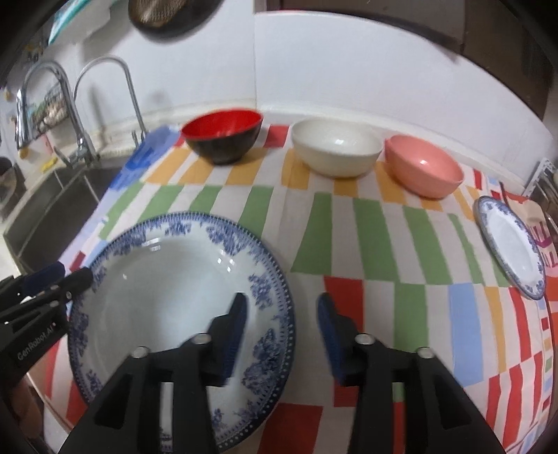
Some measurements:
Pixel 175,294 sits 172 millimeters from the camera.
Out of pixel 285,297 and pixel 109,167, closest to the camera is pixel 285,297.
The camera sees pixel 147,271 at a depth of 176 millimeters.
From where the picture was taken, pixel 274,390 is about 108 millimeters away.
